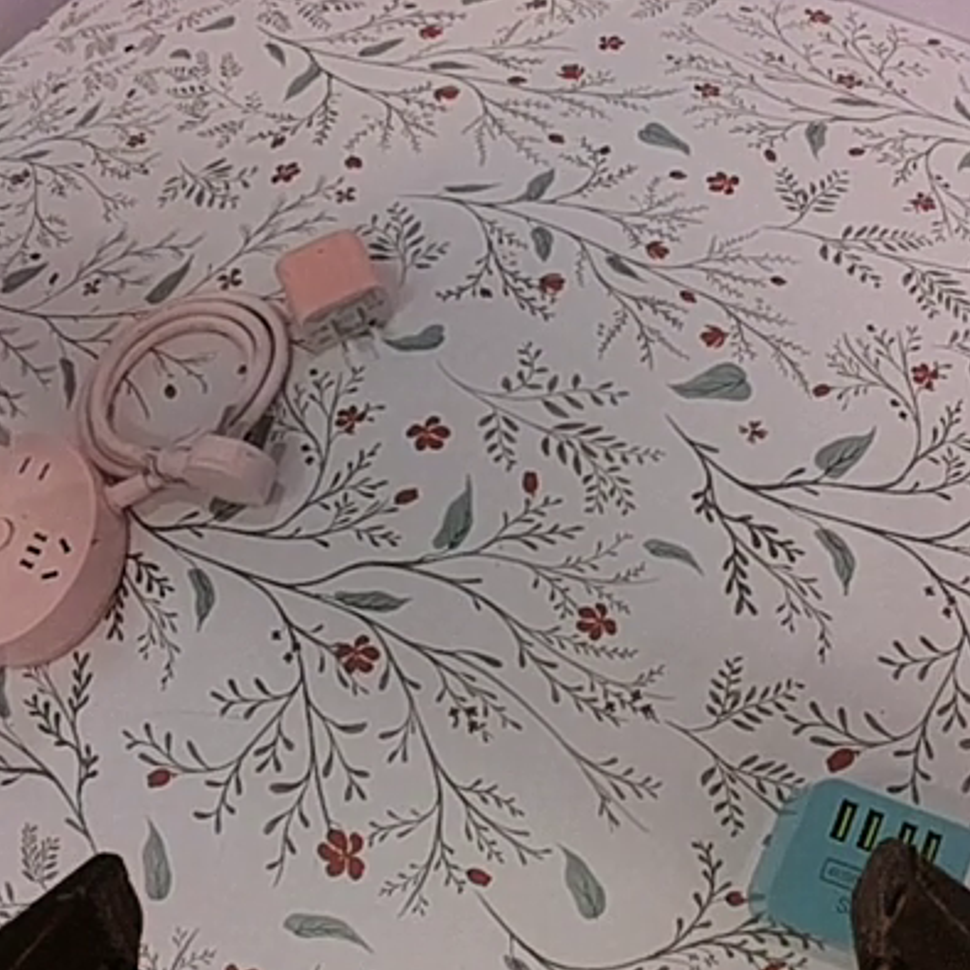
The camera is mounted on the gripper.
<question>Quick one: in the image, is the teal USB power strip @ <816, 857> right of the round pink socket @ <18, 540> or left of it?</question>
<answer>right</answer>
<question>moving the gripper 6 centimetres forward: do the fingertips end up short of the teal USB power strip @ <816, 857>? Reply YES or NO.</question>
<answer>YES</answer>
<question>To be placed on the round pink socket @ <18, 540>, does the teal USB power strip @ <816, 857> have to go down or up in the frame?</question>
<answer>up</answer>
